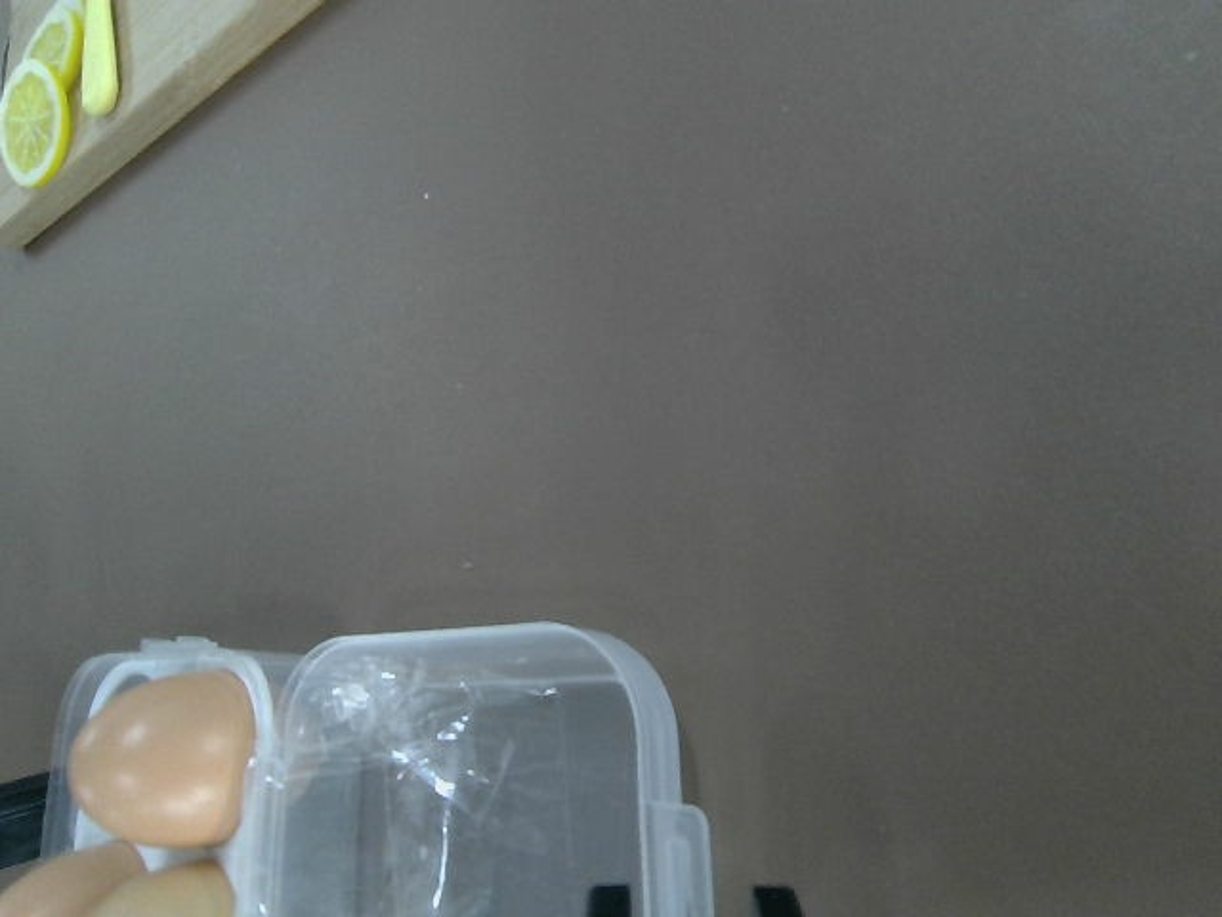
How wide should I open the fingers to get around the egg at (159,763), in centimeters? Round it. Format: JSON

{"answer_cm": 4}

